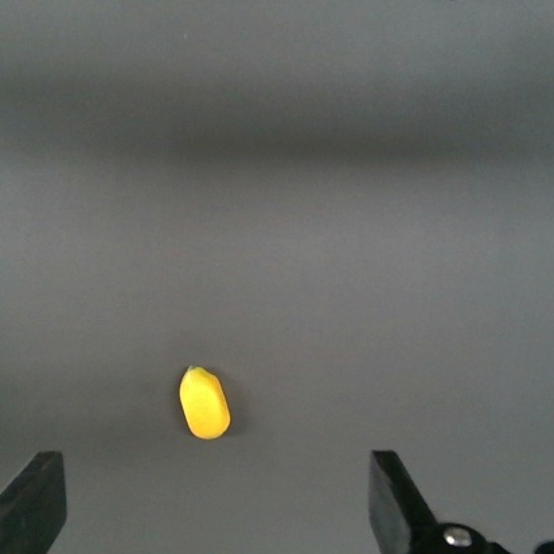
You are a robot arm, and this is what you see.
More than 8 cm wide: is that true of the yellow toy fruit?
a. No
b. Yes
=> a. No
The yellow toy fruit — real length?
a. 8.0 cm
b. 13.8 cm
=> a. 8.0 cm
